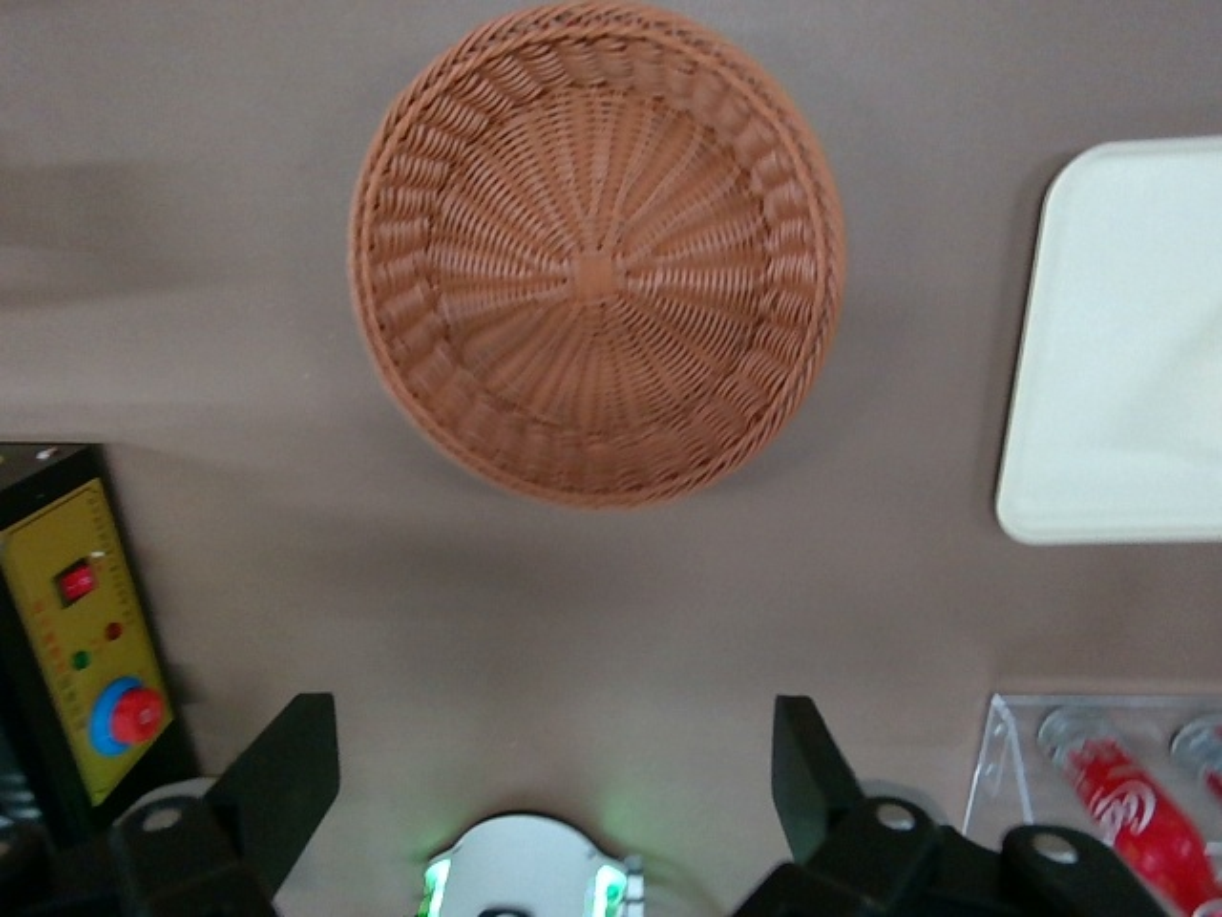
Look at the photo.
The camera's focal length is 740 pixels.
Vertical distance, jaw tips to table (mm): 371
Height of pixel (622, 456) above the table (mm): 29
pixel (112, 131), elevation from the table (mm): 0
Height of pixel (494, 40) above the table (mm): 58
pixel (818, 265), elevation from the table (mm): 55
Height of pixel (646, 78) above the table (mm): 27
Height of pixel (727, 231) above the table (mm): 16
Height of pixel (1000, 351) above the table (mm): 0
